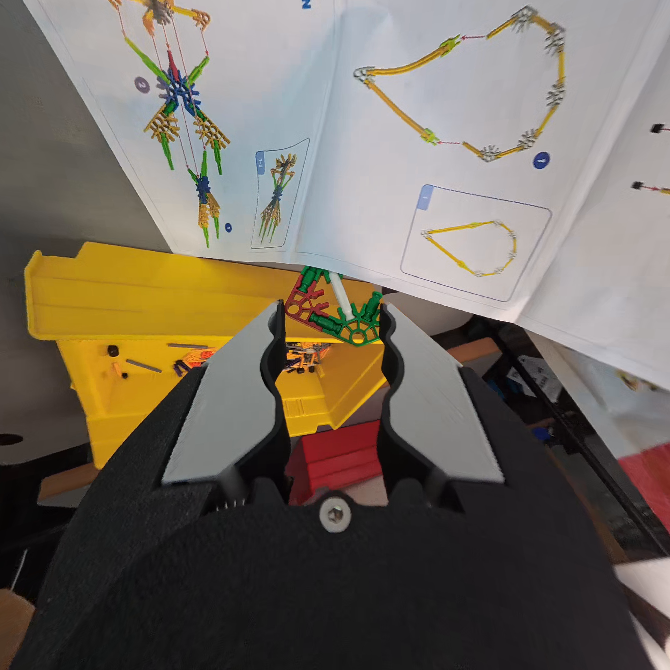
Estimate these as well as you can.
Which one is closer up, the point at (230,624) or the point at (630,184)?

the point at (230,624)

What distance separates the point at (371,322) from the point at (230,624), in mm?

about 125 millimeters

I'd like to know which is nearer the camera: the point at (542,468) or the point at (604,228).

the point at (542,468)

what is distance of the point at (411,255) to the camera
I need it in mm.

about 196 millimeters

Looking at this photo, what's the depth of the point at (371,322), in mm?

about 150 millimeters

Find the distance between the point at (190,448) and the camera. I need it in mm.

about 68 millimeters

